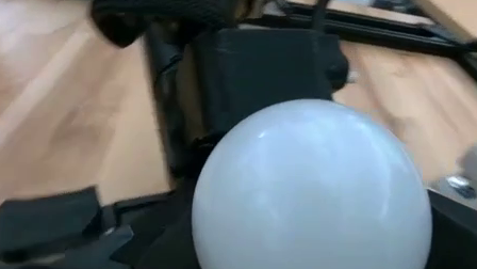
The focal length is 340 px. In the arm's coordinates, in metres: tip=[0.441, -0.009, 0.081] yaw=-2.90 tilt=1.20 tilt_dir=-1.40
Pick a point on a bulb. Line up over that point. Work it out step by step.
Bulb: pixel (310, 214)
Where the gripper would land: (302, 192)
Offset right in the image ≈ -0.007 m (as if seen from straight overhead; perspective puts the point's pixel right of the landing spot)
Offset up in the image ≈ -0.028 m
Image right, in the arm's axes = (cos(yaw), sin(yaw)) = (cos(-2.90), sin(-2.90)) = (-0.971, -0.239)
Image up, in the arm's axes = (-sin(yaw), cos(yaw)) = (0.239, -0.971)
Move = offset right · image right + offset up · image up = -0.007 · (-0.971, -0.239) + (-0.028) · (0.239, -0.971) = (0.000, 0.029) m
Target = tip + move = (0.441, -0.009) + (0.000, 0.029) = (0.441, 0.020) m
Length of the move = √(0.000² + 0.029²) = 0.029 m
Already lined up (within 0.02 m)? 0.029 ≥ 0.02, so no
